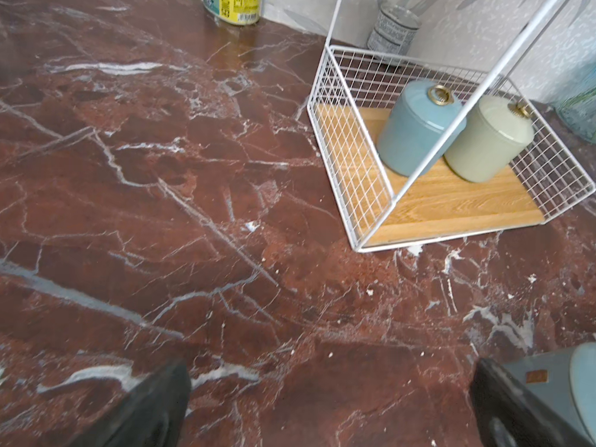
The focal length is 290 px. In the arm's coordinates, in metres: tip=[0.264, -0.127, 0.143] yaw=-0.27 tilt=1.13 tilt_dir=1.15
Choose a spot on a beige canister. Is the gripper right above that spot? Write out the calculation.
Beige canister: pixel (497, 134)
Spot straight below the gripper: (266, 406)
Error right in the picture ~ 0.209 m
Error up in the picture ~ 0.236 m
Picture right, in the arm's axes = (cos(yaw), sin(yaw)) = (cos(-0.27), sin(-0.27)) = (0.964, -0.267)
Picture up, in the arm's axes = (-sin(yaw), cos(yaw)) = (0.267, 0.964)
Move = error right * picture right + error up * picture up = 0.209 * (0.964, -0.267) + 0.236 * (0.267, 0.964) = (0.264, 0.172) m
Target = tip + move = (0.264, -0.127) + (0.264, 0.172) = (0.528, 0.045) m
Length of the move = sqrt(0.264**2 + 0.172**2) = 0.315 m
Lined up (within 0.02 m)? 0.315 >= 0.02, so no
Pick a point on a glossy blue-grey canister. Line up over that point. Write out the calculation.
Glossy blue-grey canister: pixel (428, 107)
Spot straight below the gripper: (266, 406)
Error right in the picture ~ 0.115 m
Error up in the picture ~ 0.232 m
Picture right, in the arm's axes = (cos(yaw), sin(yaw)) = (cos(-0.27), sin(-0.27)) = (0.964, -0.267)
Picture up, in the arm's axes = (-sin(yaw), cos(yaw)) = (0.267, 0.964)
Move = error right * picture right + error up * picture up = 0.115 * (0.964, -0.267) + 0.232 * (0.267, 0.964) = (0.173, 0.193) m
Target = tip + move = (0.264, -0.127) + (0.173, 0.193) = (0.437, 0.066) m
Length of the move = sqrt(0.173**2 + 0.193**2) = 0.259 m
Lined up before moving (within 0.02 m)? 0.259 >= 0.02, so no
